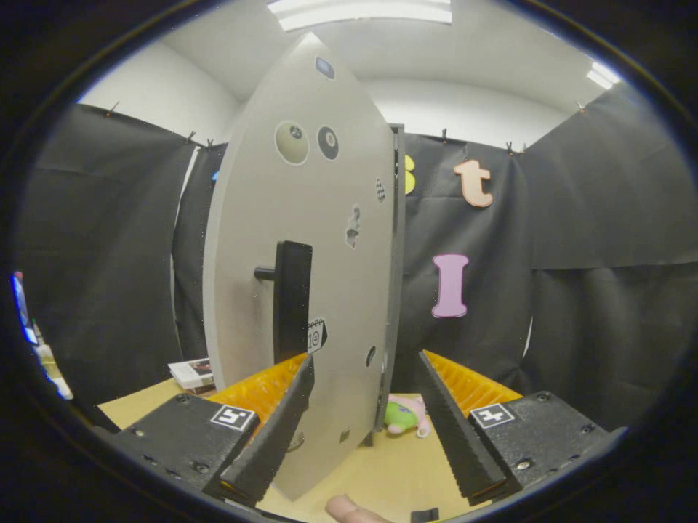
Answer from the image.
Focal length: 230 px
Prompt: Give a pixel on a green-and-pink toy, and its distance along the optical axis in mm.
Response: (407, 416), 573 millimetres

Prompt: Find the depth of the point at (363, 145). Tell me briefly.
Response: Approximately 345 millimetres.

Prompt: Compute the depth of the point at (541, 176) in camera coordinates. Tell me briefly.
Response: I'd estimate 735 millimetres.

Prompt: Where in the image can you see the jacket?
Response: I can't find the jacket in this picture.

